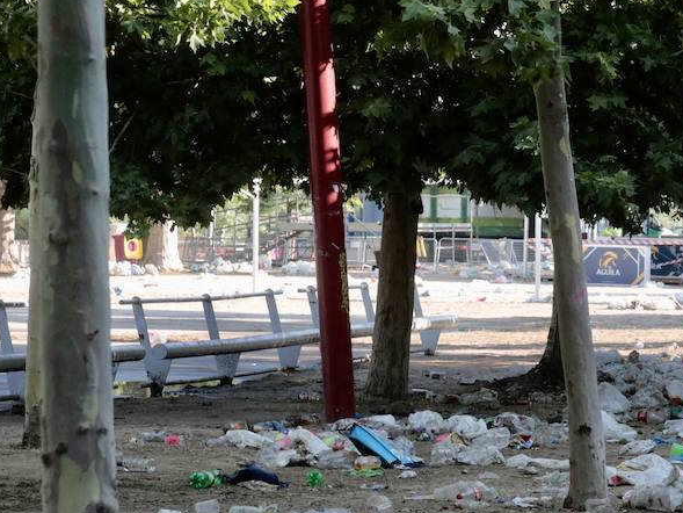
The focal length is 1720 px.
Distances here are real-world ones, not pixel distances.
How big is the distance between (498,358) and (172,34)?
11.9 m

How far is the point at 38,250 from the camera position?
3.72 m

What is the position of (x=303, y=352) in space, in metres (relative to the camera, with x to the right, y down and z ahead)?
(-0.64, 1.60, 28.65)

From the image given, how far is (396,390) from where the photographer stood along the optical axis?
17711 millimetres

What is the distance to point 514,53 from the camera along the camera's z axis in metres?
8.86

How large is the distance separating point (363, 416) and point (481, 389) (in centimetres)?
330

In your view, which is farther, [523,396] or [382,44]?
[523,396]

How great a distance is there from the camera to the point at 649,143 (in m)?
15.7

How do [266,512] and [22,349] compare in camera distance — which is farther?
[22,349]

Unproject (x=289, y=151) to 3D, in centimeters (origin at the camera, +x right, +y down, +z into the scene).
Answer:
(-50, -101, 1659)

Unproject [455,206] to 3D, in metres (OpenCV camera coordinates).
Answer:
(5.12, -2.27, 77.15)

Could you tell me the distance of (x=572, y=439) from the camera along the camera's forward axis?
9660 millimetres

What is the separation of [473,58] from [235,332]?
57.4ft

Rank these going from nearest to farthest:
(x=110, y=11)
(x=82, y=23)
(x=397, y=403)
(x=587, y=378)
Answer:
1. (x=82, y=23)
2. (x=587, y=378)
3. (x=110, y=11)
4. (x=397, y=403)

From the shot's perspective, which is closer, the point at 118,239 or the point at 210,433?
the point at 210,433

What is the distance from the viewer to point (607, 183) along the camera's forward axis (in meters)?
14.4

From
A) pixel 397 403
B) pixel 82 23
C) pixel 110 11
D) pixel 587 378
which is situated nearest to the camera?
pixel 82 23

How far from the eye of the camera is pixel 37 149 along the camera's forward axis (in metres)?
3.70

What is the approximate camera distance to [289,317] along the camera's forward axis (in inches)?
1547

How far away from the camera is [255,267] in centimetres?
6021

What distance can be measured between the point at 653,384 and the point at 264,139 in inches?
188

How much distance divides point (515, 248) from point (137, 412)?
46327 mm

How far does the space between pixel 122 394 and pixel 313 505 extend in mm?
9579
